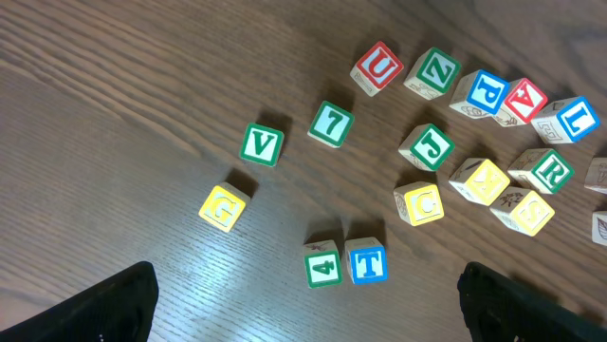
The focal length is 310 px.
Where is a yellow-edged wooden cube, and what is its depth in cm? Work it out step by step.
Position in the image: (479, 180)
Endpoints: (462, 164), (497, 196)
Apparent size = sqrt((497 - 462)^2 + (196 - 164)^2) = 47 px
Real size ≈ 4.0 cm
Depth = focal length * real size / apparent size = 310 * 4.0 / 47 = 26.4 cm
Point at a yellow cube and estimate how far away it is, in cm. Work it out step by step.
Position in the image: (226, 202)
Endpoints: (212, 223), (235, 188)
Apparent size = sqrt((235 - 212)^2 + (223 - 188)^2) = 42 px
Real size ≈ 3.5 cm
Depth = focal length * real size / apparent size = 310 * 3.5 / 42 = 25.8 cm
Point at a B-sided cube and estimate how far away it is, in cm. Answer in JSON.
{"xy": [427, 147], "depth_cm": 26.0}
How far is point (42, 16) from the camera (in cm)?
27.3
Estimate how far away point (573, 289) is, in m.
0.30
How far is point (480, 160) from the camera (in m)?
0.27
